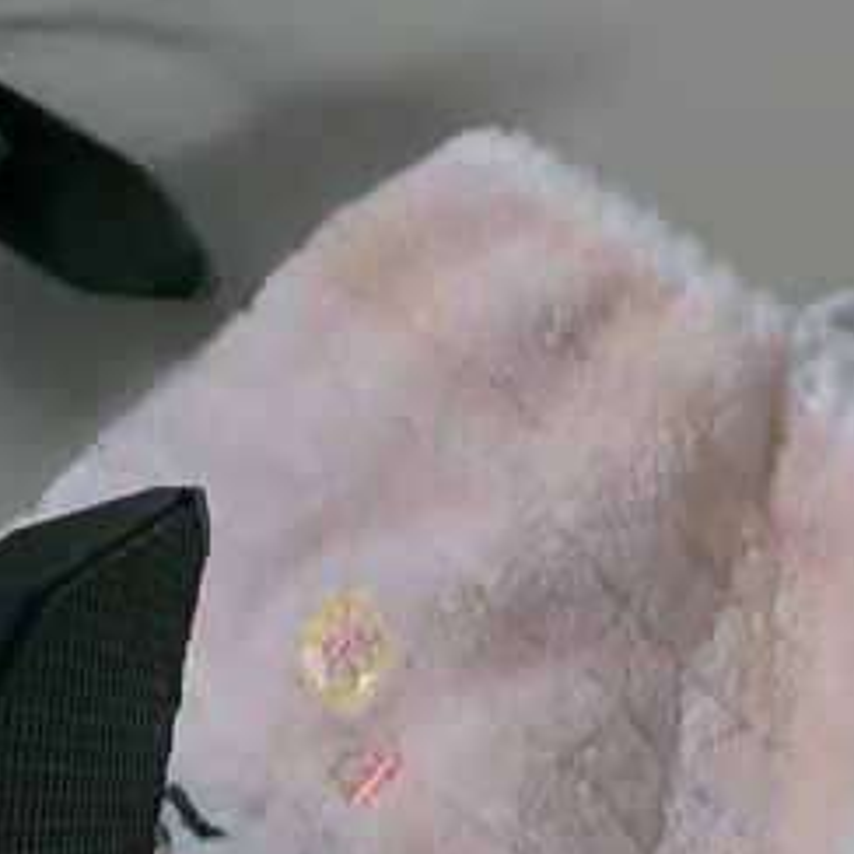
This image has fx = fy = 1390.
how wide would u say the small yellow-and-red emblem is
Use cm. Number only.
1.4
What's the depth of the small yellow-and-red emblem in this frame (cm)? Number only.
19.2
